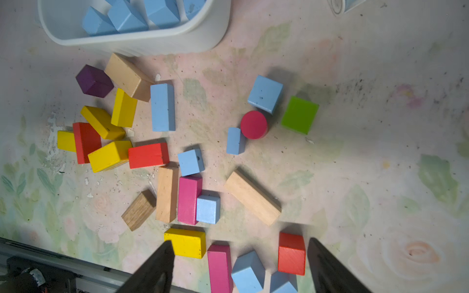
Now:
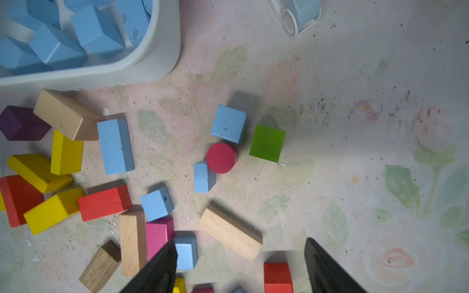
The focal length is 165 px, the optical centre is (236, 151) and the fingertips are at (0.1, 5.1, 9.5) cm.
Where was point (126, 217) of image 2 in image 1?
[164, 170]
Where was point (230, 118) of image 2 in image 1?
[266, 88]
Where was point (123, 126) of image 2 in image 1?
[171, 90]
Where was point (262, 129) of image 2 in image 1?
[296, 101]
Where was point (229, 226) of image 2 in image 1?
[252, 190]
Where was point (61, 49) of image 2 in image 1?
[131, 19]
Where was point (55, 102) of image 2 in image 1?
[121, 64]
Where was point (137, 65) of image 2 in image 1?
[194, 32]
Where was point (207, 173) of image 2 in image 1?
[239, 138]
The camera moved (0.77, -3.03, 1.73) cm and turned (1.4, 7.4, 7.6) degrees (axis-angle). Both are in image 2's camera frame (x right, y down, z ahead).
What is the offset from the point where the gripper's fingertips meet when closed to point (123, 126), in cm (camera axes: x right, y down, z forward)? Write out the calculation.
In image 1: (171, 90)
Lens distortion: small, but non-square pixels can throw off triangulation
Depth ~ 20.2 cm
Right of the camera ~ -13.9 cm
Down from the camera ~ -2.9 cm
Offset = (right, down, depth) - fingertips = (-13.9, -2.9, 20.2) - (0.1, 5.1, 9.5) = (-14.0, -8.0, 10.7) cm
Would the fingertips close on that exact spot? no
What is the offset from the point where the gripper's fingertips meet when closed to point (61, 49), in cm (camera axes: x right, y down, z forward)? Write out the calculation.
In image 1: (131, 19)
Lens distortion: small
With the camera's turn undone = (131, 19) rotated by (-1.4, -7.4, -7.6) degrees = (82, 30)
Shift in x = 82 - 61 = 21 px
Pixels from centre = 82 - 236 = -154 px
Depth = (focal length * move right - pixels from centre * move ahead) / shift = (165 * 0.77 - (-154) * 1.73) / 21 = (127.05 - (-266.42)) / 21 = 393.47 / 21 = 18.7 cm
Right of the camera ~ -19.9 cm
Down from the camera ~ -10.8 cm
Offset = (right, down, depth) - fingertips = (-19.9, -10.8, 18.7) - (0.1, 5.1, 9.5) = (-20.0, -15.9, 9.2) cm
Would the fingertips close on that exact spot? no
